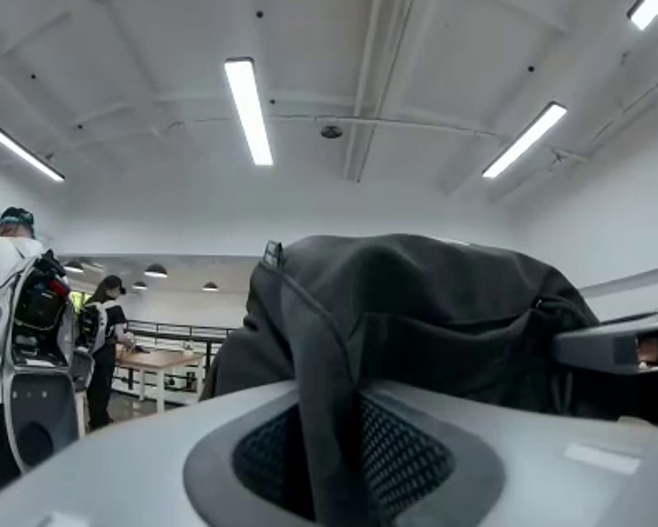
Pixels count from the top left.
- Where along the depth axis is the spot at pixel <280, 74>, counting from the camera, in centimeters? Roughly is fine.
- about 223 cm
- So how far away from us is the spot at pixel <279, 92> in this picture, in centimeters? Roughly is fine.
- about 246 cm
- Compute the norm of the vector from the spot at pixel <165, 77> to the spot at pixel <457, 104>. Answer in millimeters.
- about 3310 mm
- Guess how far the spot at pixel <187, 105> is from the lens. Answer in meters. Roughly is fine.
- about 2.57 m
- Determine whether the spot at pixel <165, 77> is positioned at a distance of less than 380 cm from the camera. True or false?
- true
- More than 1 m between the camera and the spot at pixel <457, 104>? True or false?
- true
